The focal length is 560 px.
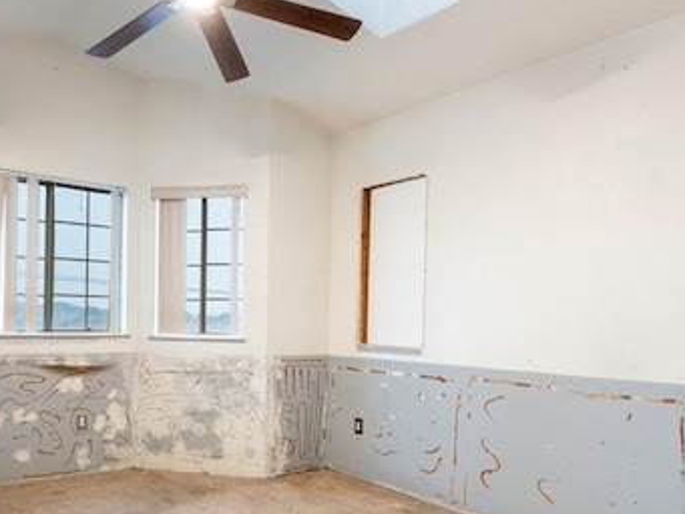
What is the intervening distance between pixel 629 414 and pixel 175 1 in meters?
2.95

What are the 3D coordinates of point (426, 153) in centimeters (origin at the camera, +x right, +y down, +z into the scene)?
(55, -70, 422)

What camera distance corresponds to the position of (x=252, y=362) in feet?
13.8

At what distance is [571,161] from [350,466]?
8.54 ft

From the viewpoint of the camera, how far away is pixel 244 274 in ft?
14.2

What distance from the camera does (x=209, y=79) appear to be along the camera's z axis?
426cm

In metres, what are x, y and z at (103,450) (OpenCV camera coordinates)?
(-1.86, 1.51, 3.96)

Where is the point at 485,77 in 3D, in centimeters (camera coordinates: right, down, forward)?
(84, -109, 387)

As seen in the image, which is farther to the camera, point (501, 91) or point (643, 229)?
point (501, 91)

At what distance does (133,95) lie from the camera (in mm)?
4423

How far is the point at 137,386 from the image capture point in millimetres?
4196

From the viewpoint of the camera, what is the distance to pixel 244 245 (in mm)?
4340

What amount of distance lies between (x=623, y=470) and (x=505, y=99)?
7.30 ft

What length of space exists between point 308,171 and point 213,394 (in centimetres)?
194

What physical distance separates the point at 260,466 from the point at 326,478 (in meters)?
0.53

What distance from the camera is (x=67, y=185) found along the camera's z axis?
4.08 meters

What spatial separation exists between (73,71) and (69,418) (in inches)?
103

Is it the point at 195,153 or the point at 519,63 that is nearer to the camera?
the point at 519,63

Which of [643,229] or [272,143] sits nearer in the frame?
[643,229]

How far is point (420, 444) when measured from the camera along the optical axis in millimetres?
3917

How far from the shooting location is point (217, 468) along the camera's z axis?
410cm
